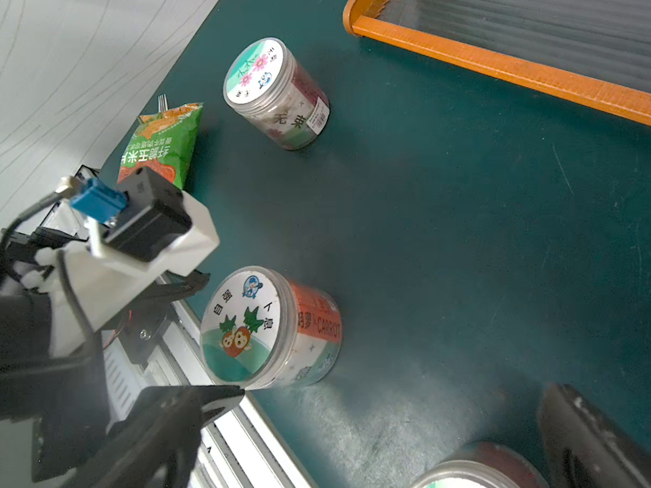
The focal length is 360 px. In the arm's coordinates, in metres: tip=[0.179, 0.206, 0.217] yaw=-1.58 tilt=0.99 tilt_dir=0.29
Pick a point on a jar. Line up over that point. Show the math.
Jar: pixel (272, 91)
Where the gripper would land: (483, 404)
Offset right in the image ~ -0.158 m
Offset up in the image ~ 0.261 m
Image right, in the arm's axes = (cos(yaw), sin(yaw)) = (cos(-1.58), sin(-1.58)) = (-0.009, -1.000)
Image up, in the arm's axes = (-sin(yaw), cos(yaw)) = (1.000, -0.009)
Move = offset right * image right + offset up * image up = -0.158 * (-0.009, -1.000) + 0.261 * (1.000, -0.009) = (0.262, 0.156) m
New position = tip + move = (0.179, 0.206) + (0.262, 0.156) = (0.441, 0.362) m
Length of the move = sqrt(0.262**2 + 0.156**2) = 0.305 m
Lined up before moving (within 0.02 m)? 0.305 >= 0.02, so no
